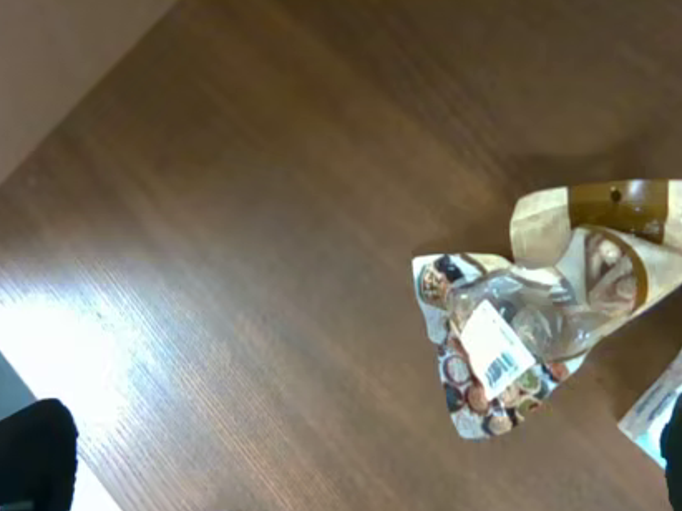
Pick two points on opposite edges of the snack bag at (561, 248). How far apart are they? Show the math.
True size ~ 10.6 cm
Edges: (531, 195), (609, 332)
Apparent size = sqrt((609 - 531)**2 + (332 - 195)**2) = 158 px
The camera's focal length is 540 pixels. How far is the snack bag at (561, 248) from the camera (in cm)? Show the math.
Distance = focal length * true size / apparent size = 540 * 10.6 / 158 = 36.2 cm
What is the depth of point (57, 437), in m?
0.089
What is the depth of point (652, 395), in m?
0.351
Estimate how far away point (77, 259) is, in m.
0.458
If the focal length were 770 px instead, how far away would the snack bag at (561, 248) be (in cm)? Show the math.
Distance = focal length * true size / apparent size = 770 * 10.6 / 158 = 51.7 cm
